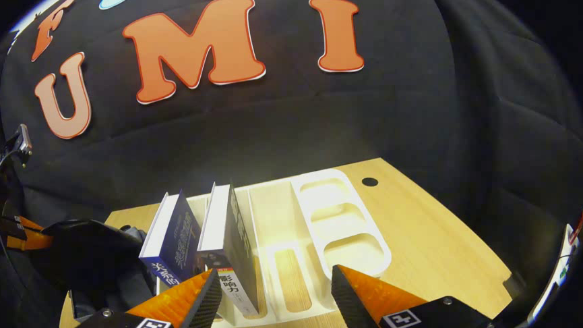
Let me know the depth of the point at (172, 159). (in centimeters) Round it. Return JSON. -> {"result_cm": 60}
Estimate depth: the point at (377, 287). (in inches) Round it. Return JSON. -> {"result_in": 4}
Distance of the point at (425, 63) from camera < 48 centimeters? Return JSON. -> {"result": false}
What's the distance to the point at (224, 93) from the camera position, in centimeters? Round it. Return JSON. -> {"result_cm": 53}
